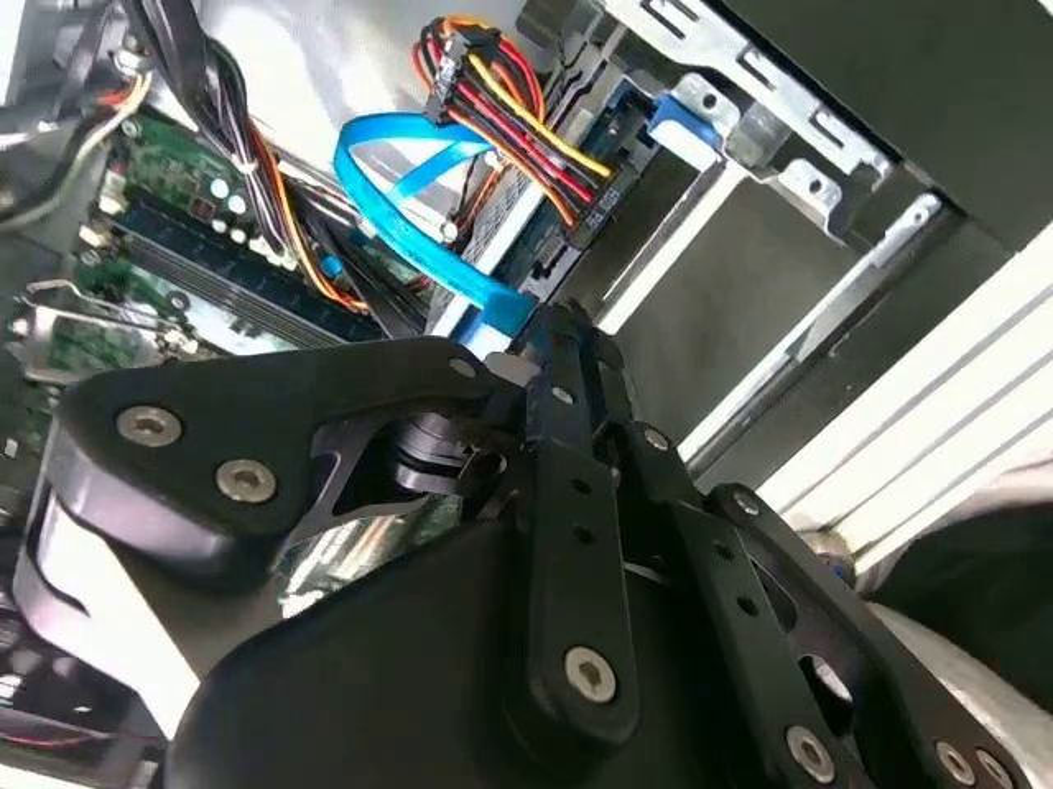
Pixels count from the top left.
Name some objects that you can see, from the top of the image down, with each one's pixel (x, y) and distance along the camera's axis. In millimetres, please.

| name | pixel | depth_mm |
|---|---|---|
| green motherboard | [160, 158] | 301 |
| black cable bundle | [397, 309] | 300 |

